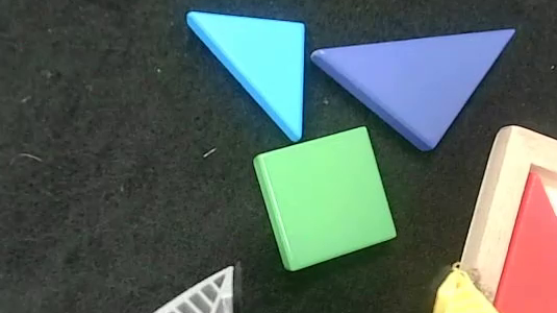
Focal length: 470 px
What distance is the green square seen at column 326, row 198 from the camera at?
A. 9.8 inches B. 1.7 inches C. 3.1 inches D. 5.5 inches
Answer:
D.
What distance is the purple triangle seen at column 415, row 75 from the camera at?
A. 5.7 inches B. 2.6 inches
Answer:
A.
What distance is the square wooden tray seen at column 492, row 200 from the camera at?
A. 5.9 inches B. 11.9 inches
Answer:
A.
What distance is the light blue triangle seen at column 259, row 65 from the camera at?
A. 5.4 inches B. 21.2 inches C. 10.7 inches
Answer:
A.
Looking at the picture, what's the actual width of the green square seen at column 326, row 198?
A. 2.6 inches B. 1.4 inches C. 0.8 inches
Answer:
B.
